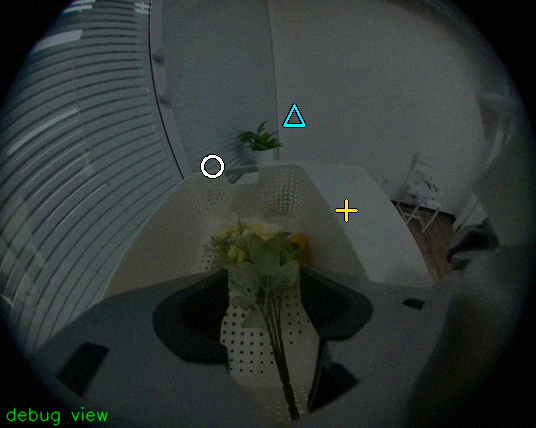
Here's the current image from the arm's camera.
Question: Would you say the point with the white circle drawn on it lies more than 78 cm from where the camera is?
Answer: no

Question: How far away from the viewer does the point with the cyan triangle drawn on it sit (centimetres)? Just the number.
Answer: 98.2

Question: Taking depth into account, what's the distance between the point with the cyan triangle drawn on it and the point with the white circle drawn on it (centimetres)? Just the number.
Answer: 103.2

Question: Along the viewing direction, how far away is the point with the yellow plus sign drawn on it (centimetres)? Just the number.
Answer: 32.8

